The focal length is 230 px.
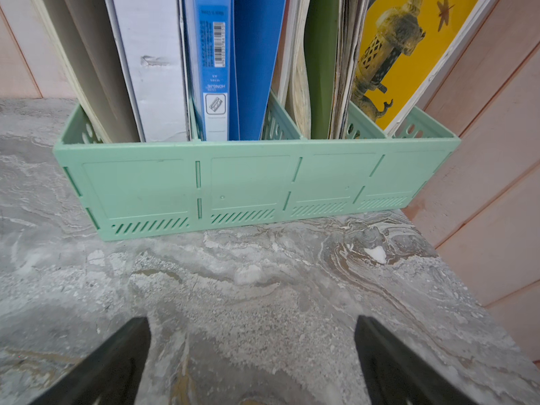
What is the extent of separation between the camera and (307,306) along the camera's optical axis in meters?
0.188

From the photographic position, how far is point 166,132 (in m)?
0.190

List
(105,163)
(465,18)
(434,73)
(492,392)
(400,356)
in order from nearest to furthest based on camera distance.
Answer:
(400,356) → (105,163) → (492,392) → (465,18) → (434,73)

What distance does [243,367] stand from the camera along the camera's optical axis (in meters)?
0.152

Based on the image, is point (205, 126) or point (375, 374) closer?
point (375, 374)

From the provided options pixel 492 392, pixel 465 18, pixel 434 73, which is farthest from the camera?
pixel 434 73

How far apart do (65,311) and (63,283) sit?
0.072ft

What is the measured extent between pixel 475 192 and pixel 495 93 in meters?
0.093

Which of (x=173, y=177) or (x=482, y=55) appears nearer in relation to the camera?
(x=173, y=177)

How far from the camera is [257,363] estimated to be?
15.4cm

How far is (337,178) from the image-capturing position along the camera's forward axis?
0.210 meters

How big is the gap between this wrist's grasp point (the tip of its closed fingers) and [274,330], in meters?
0.085

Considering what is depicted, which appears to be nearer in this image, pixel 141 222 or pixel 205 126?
pixel 205 126

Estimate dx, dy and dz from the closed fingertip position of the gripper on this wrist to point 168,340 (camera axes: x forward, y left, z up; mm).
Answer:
(56, 63, -39)

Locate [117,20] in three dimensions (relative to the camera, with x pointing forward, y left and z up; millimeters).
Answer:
(131, 94, 104)

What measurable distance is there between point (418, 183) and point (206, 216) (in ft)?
0.728

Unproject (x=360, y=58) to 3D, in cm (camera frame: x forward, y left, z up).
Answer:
(28.8, -11.1, 16.7)

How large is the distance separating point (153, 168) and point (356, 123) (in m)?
0.192

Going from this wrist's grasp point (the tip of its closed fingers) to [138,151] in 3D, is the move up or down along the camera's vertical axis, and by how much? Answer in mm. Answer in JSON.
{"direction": "up", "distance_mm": 80}

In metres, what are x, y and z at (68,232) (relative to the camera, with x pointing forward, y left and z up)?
(0.186, 0.178, -0.024)

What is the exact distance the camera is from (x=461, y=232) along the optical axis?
275mm

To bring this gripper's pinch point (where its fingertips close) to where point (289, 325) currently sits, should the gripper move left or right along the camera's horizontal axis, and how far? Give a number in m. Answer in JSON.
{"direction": "right", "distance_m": 0.020}

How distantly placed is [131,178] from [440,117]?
34.2 centimetres

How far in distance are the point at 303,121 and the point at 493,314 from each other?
26.8cm

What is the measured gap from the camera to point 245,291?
0.185 m

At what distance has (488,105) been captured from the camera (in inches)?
9.70

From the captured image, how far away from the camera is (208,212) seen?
19.3 centimetres
